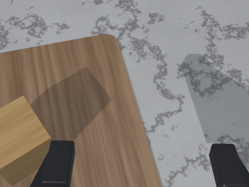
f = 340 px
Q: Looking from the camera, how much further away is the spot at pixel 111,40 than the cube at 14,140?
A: 68 mm.
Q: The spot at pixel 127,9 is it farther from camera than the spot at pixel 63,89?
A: Yes.
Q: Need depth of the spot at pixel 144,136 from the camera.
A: 208 mm.
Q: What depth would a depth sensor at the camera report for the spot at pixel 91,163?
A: 199 mm.
